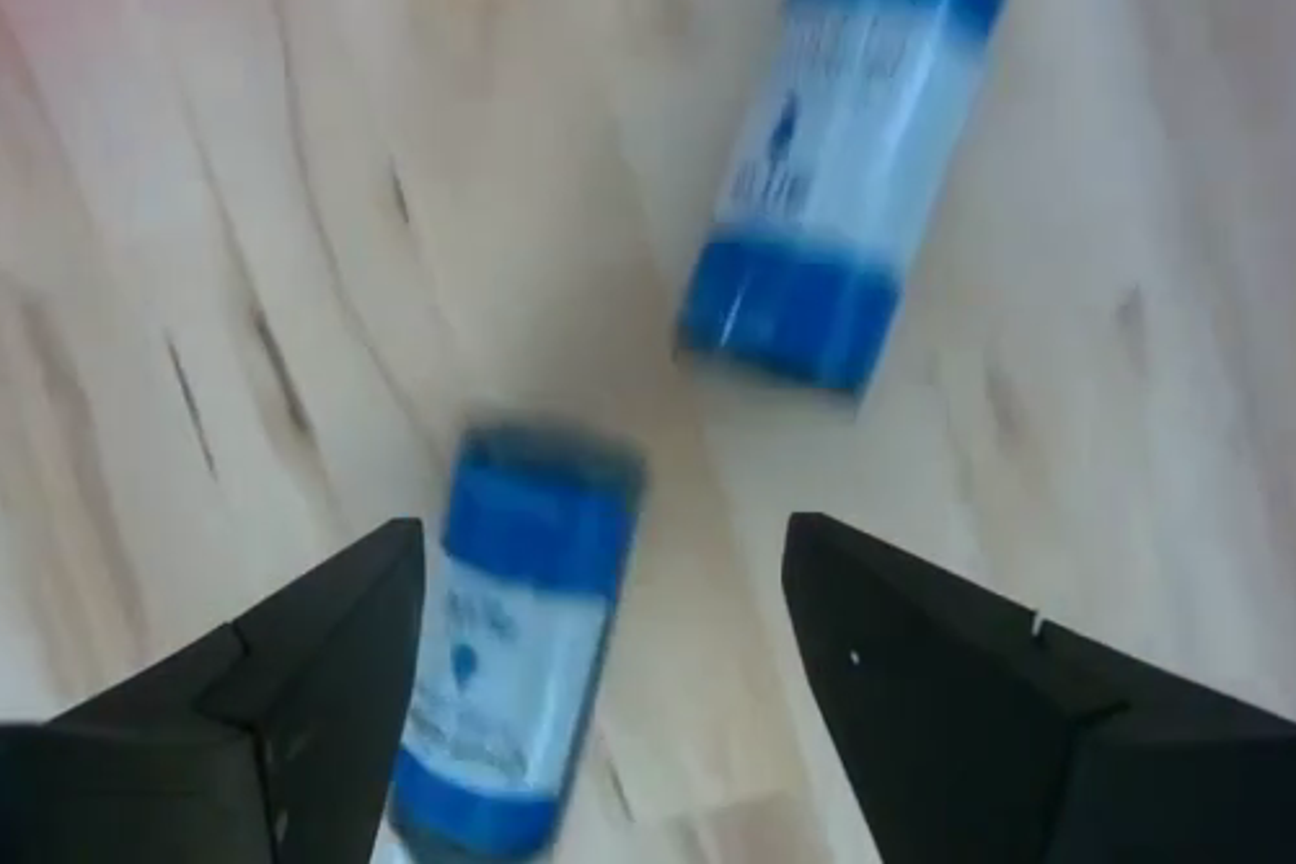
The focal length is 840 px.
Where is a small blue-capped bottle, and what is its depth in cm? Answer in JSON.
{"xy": [485, 606], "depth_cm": 14.2}
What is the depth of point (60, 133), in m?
0.176
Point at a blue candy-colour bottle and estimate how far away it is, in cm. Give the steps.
Location: (857, 115)
Opposite edges: (752, 110), (941, 172)
Size in the image = √((941 - 752)² + (172 - 110)²) = 199 px
Physical size ≈ 3.2 cm
Distance = focal length · physical size / size in the image = 840 · 3.2 / 199 = 13.5 cm
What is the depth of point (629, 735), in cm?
17.5
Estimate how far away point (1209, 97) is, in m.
0.155
